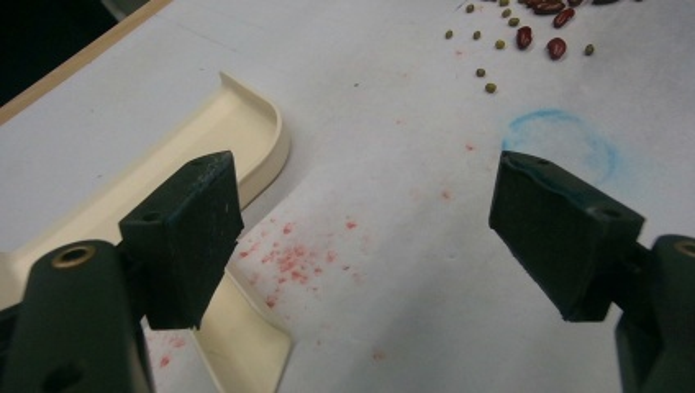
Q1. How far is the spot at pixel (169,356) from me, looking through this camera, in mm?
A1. Approximately 156 millimeters

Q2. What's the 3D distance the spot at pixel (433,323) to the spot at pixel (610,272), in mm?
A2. Approximately 74 millimeters

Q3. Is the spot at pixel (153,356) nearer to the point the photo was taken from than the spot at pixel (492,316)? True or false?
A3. False

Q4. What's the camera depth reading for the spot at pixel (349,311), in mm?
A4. Approximately 147 millimeters

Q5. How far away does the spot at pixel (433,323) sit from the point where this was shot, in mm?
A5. Approximately 136 millimeters

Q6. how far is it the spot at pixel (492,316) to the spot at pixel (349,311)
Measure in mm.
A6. Approximately 55 millimeters

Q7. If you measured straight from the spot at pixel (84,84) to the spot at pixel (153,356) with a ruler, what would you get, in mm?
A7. Approximately 284 millimeters

